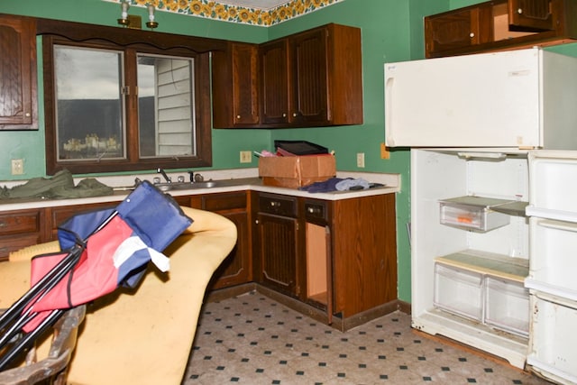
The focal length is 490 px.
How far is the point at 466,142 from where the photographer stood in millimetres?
2791

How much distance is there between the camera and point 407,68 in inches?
120

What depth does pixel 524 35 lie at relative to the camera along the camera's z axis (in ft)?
9.75

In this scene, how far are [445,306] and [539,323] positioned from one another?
2.48ft

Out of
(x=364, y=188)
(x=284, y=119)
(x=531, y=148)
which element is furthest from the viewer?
(x=284, y=119)

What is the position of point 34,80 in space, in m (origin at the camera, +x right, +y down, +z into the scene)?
(-1.75, -0.77, 3.41)

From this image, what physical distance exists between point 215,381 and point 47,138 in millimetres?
2262

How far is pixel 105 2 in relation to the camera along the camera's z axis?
3.93m

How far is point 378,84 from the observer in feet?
12.2

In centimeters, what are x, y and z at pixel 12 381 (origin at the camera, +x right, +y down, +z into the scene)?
(-60, 41, 107)

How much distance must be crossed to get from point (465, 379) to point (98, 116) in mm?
3300

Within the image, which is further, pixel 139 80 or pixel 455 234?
pixel 139 80

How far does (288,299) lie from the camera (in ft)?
12.6

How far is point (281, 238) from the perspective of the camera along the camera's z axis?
150 inches

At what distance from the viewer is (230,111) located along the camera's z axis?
4.32 metres

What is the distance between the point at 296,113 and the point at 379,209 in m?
1.08

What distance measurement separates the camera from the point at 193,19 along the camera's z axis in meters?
4.36

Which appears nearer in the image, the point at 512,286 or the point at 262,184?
the point at 512,286

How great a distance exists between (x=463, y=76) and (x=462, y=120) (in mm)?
245

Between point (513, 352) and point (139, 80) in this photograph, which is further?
point (139, 80)

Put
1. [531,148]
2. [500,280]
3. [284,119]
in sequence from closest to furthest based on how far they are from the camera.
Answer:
[531,148] → [500,280] → [284,119]

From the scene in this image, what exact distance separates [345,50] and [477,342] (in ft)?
7.29

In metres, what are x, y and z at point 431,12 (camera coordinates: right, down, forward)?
(1.03, -1.30, 3.58)
